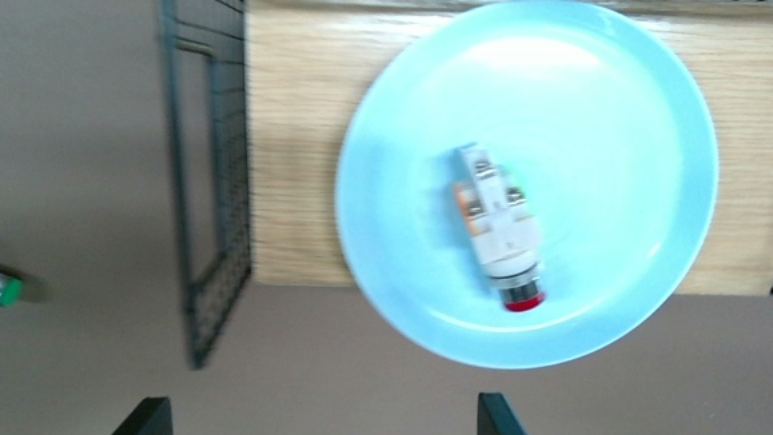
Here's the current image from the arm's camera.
A stop to keep the red button at (502,226) from being shoved away by the gripper should go on which side of the red button at (502,226), left or right, in the camera's view?
A) left
B) right
B)
To bring the pale-blue plate at (597,86) to the middle of the view, should the image content be dragged right or left?
A) left
B) right
A)
